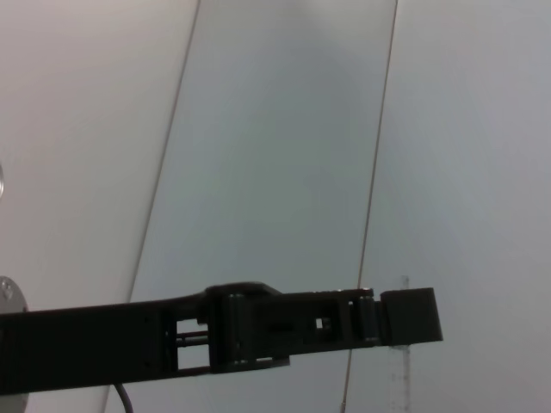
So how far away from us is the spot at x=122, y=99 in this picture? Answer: 82.3 cm.
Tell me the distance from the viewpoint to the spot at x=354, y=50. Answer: 66.7 cm.
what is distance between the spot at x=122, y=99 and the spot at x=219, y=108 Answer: 15.5 cm.
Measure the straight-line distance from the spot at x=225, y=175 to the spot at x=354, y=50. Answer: 24.7 cm.
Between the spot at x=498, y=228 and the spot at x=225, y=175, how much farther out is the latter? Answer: 26.4 cm.
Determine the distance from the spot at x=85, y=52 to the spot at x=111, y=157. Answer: 15.9 cm.
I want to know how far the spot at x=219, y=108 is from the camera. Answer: 81.0 cm.
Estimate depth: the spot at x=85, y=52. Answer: 78.7 cm.
